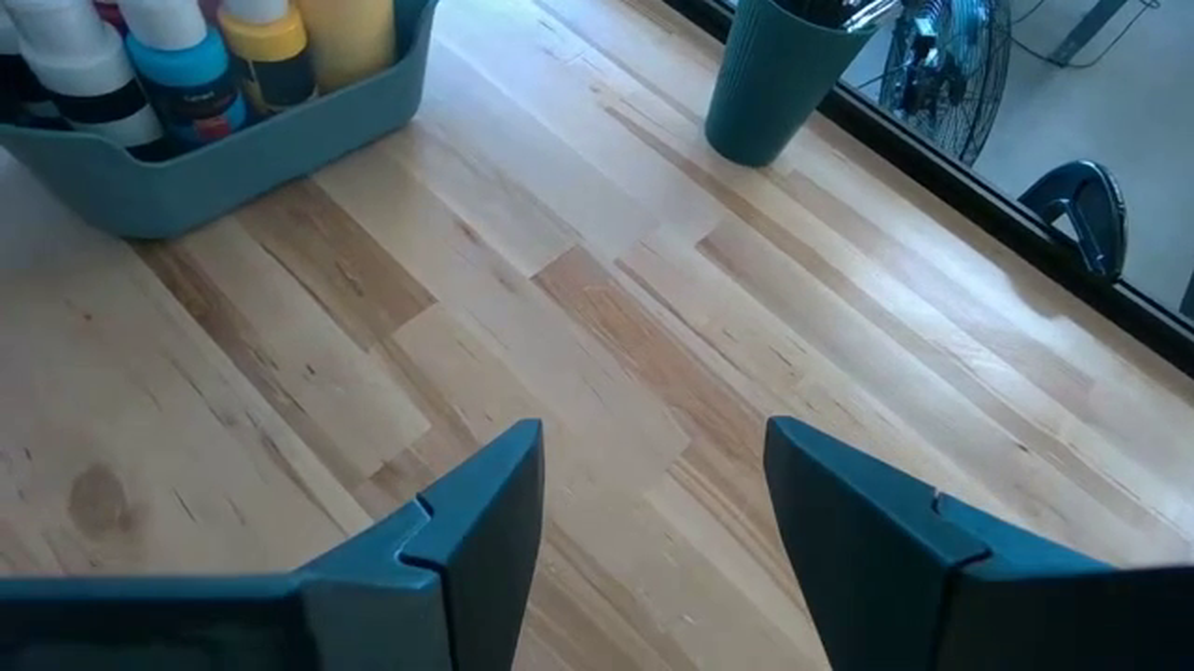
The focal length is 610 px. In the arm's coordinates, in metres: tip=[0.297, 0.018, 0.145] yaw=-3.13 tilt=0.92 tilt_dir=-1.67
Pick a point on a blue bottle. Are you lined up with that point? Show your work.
Blue bottle: at (176, 45)
Spot straight below the gripper: (573, 586)
Gap right in the picture: about -0.178 m
Gap up in the picture: about 0.183 m
Picture right, in the arm's axes = (cos(yaw), sin(yaw)) = (cos(-3.13), sin(-3.13)) = (-1.000, -0.012)
Picture up, in the arm's axes = (-sin(yaw), cos(yaw)) = (0.012, -1.000)
Move = gap right * picture right + gap up * picture up = -0.178 * (-1.000, -0.012) + 0.183 * (0.012, -1.000) = (0.180, -0.181) m
Goal = tip + move = (0.297, 0.018) + (0.180, -0.181) = (0.477, -0.163) m
Distance to move = sqrt(0.180^2 + (-0.181)^2) = 0.255 m
Lined up (within 0.02 m)? 0.255 >= 0.02, so no
